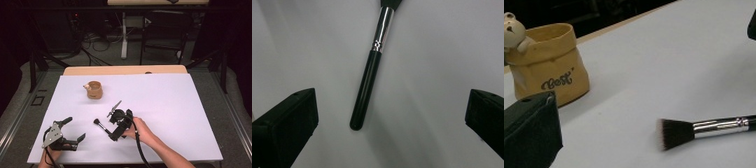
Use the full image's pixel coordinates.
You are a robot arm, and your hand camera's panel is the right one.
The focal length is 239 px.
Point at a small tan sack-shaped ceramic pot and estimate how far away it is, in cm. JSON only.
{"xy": [548, 66], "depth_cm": 24.6}
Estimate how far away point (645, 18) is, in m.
0.543
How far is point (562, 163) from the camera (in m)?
0.202
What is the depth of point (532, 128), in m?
0.076
